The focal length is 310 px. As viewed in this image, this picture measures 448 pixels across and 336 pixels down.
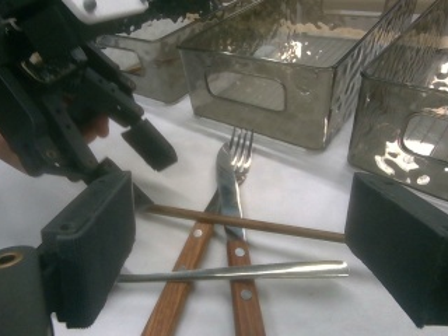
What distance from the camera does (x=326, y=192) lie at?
0.755ft

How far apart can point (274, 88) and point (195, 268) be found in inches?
6.47

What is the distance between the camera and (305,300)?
173 millimetres

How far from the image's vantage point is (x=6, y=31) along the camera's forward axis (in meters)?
0.144

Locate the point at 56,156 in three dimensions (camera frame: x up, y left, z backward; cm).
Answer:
(0.6, 9.1, -16.1)

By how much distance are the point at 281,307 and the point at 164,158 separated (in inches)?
5.19

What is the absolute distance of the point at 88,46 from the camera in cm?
20.4

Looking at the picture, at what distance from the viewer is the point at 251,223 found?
0.672ft

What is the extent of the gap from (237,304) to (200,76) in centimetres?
20.6

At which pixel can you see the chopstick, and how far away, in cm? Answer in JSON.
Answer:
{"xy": [245, 223], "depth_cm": 20.4}

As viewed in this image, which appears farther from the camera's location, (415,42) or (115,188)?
(415,42)

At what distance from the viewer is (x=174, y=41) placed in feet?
1.064

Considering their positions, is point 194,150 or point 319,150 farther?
point 194,150

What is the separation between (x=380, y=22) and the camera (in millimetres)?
263

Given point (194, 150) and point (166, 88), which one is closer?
point (194, 150)

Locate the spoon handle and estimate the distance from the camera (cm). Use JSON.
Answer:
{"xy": [238, 272], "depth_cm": 17.1}

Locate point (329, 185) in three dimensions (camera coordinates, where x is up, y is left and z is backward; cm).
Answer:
(-1.3, -8.1, -23.5)

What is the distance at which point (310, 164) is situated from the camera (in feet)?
0.839

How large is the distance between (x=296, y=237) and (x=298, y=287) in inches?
1.41
